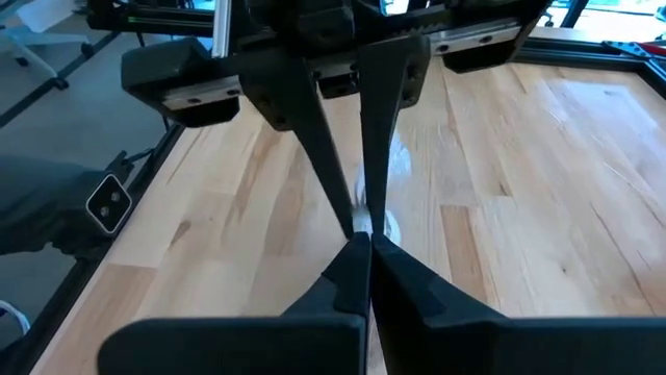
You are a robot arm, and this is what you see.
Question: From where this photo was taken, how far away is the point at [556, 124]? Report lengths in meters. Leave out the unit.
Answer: 0.485

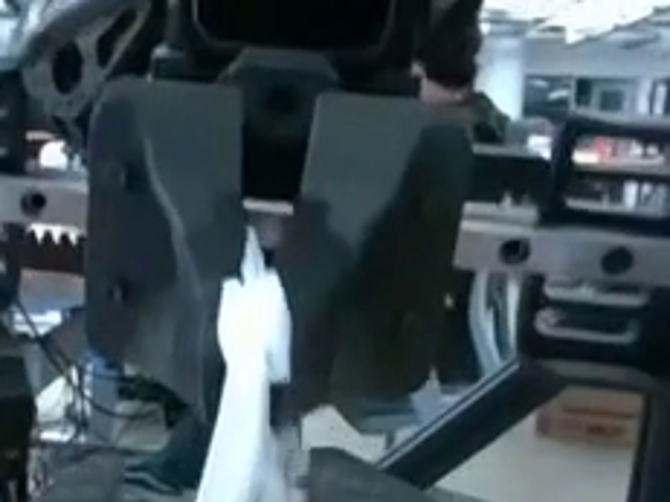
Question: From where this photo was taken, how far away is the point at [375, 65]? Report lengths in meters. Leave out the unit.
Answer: 0.216

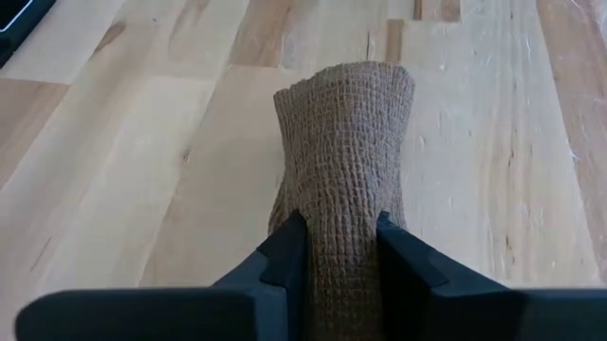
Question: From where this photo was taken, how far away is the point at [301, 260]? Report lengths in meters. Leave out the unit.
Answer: 0.078

